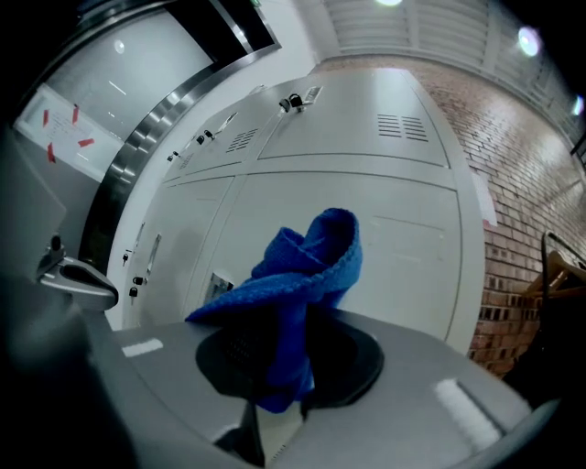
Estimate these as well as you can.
camera-to-spot at pixel (285, 197) distance:
15.6 centimeters
depth of the spot at pixel (226, 125):
35.1 centimeters
the spot at pixel (197, 147) camera distance:
39.3 centimeters
direct distance the spot at pixel (197, 147)–the spot at pixel (272, 184):
46.7 centimeters
